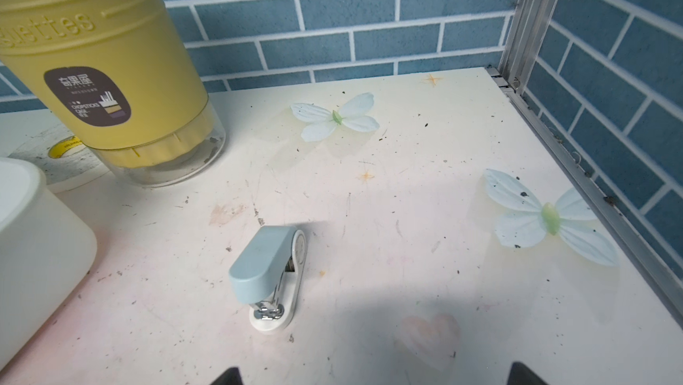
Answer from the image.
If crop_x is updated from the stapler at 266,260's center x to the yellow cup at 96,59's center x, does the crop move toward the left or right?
Left
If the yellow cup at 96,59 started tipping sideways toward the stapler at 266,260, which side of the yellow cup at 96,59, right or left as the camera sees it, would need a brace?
Right
